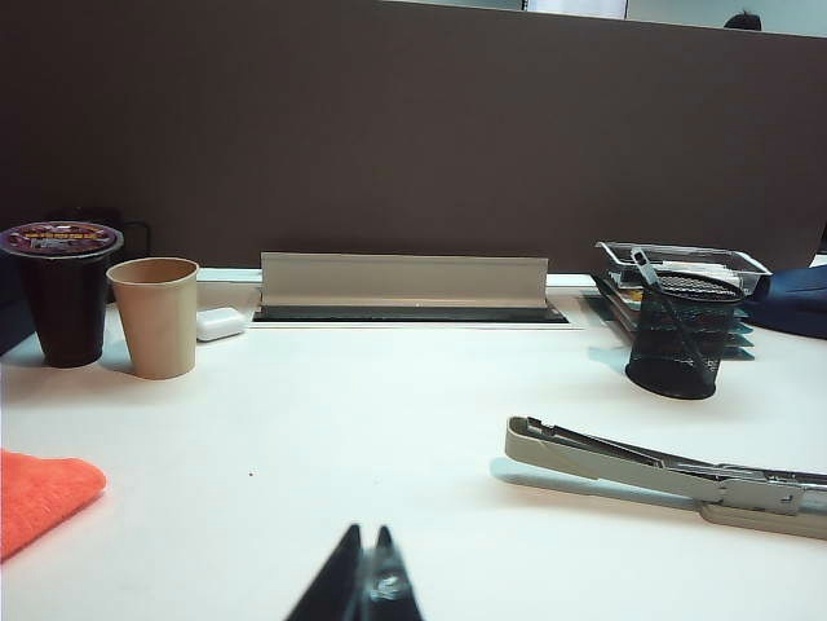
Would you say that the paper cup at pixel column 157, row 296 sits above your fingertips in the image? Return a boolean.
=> true
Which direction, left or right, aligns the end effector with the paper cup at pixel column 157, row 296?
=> left
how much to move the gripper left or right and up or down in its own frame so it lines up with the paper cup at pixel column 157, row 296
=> 21.5 cm left, 14.5 cm down
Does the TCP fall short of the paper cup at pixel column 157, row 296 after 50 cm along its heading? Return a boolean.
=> false
